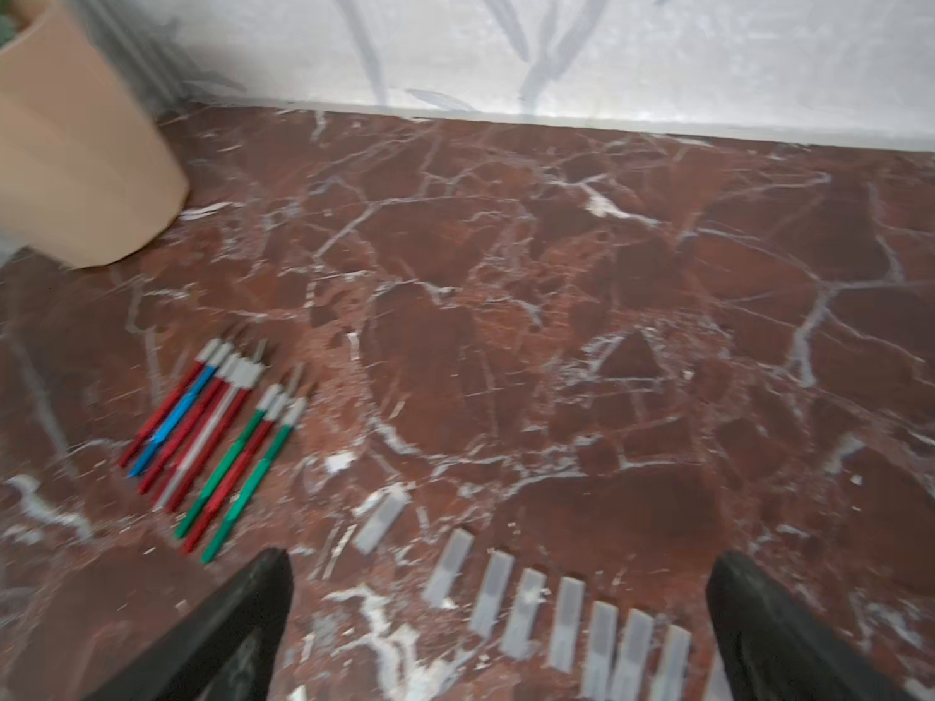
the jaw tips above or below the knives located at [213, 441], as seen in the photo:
below
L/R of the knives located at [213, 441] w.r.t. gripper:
left
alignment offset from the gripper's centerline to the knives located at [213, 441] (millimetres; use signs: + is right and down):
-219, 134
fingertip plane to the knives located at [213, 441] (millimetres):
192
